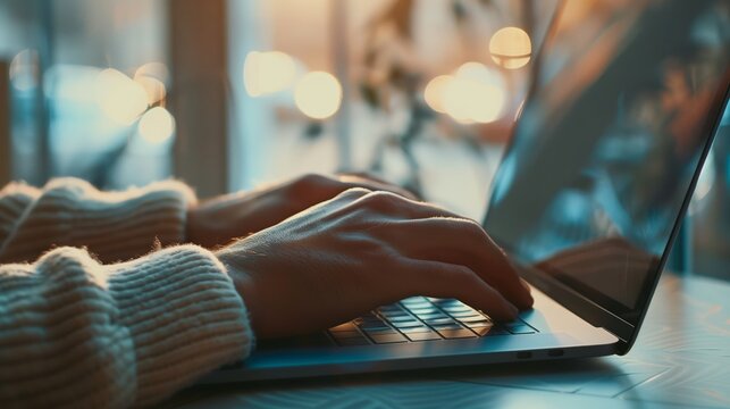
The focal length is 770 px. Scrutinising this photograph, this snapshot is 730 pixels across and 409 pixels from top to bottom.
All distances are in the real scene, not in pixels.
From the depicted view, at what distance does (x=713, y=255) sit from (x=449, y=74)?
1053 millimetres

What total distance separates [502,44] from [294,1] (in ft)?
1.88

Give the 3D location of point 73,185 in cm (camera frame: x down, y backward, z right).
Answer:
(-2, -80, -30)

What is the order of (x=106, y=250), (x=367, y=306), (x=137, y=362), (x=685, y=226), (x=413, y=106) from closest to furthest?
(x=137, y=362), (x=367, y=306), (x=106, y=250), (x=685, y=226), (x=413, y=106)

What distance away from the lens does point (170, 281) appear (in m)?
0.47

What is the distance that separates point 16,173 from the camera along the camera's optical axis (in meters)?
2.06

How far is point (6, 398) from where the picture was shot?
386mm

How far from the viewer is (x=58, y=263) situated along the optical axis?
0.44 meters

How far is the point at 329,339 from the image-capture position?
51 centimetres

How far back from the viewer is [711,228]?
1.12 m

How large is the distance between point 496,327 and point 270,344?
16 centimetres

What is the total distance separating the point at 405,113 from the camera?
2.05 m

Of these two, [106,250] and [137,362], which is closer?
[137,362]

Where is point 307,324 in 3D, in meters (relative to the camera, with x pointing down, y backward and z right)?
(0.08, -0.51, -0.04)

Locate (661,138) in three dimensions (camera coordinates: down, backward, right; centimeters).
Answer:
(-5, -58, 22)

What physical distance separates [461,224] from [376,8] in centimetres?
158

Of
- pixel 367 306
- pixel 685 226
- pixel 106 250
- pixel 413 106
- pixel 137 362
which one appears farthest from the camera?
pixel 413 106

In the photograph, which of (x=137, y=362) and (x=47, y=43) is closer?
(x=137, y=362)

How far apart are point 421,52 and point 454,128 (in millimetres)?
218

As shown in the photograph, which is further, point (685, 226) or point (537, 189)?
point (685, 226)

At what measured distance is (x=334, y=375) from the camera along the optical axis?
46 centimetres

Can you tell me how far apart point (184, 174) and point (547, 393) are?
1750 mm

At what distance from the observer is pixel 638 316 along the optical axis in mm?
491
